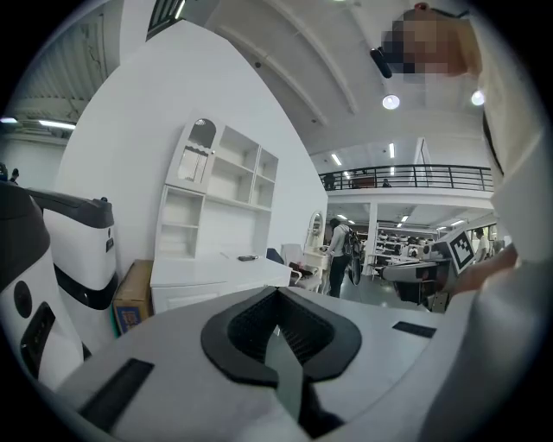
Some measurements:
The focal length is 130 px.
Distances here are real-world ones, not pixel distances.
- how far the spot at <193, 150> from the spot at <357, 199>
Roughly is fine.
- approximately 16 ft
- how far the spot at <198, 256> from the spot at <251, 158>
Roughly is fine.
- approximately 4 ft
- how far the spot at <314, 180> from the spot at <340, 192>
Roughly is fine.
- approximately 9 ft
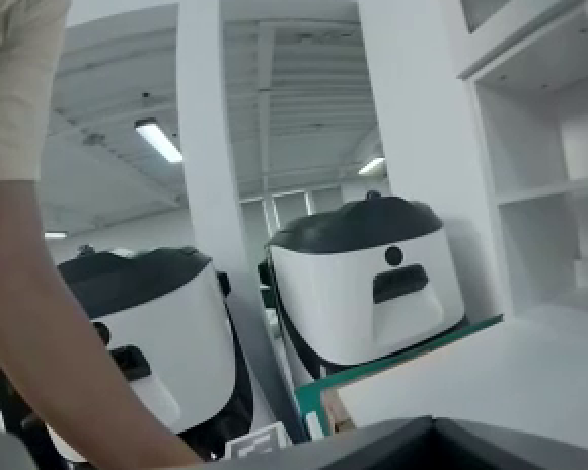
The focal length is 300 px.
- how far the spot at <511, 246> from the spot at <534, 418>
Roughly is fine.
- approximately 1 ft
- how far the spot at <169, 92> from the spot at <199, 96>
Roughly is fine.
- approximately 5 ft
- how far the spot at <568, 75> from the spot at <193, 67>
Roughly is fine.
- approximately 5 ft
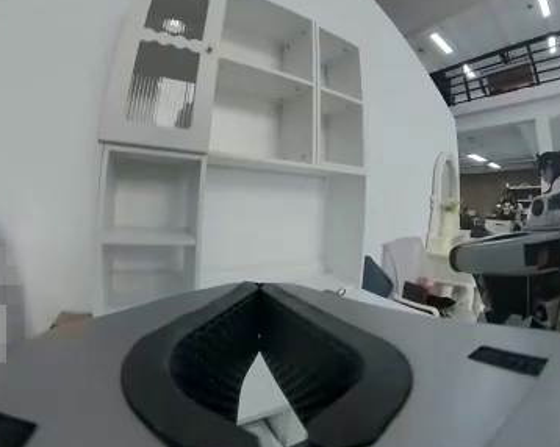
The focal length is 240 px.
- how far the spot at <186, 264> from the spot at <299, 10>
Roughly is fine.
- approximately 5 ft
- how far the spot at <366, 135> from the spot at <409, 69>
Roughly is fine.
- approximately 4 ft
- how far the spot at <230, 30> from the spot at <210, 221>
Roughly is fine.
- approximately 3 ft
